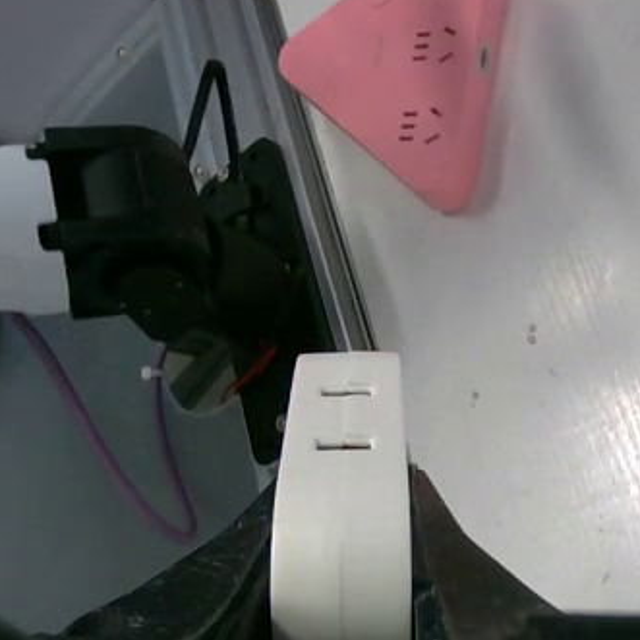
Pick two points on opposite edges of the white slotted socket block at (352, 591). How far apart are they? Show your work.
Physical span ≈ 1.7 cm
Opposite edges: (269, 593), (410, 590)
Span in pixels = sqrt((410 - 269)^2 + (593 - 590)^2) = 141 px
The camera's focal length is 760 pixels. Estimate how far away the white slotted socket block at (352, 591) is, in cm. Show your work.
Distance = focal length * physical span / span in pixels = 760 * 1.7 / 141 = 9.2 cm
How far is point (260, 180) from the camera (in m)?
0.476
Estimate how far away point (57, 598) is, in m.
0.563
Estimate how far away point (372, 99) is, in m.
0.390
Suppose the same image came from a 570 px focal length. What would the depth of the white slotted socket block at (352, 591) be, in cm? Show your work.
Distance = focal length * physical span / span in pixels = 570 * 1.7 / 141 = 6.9 cm
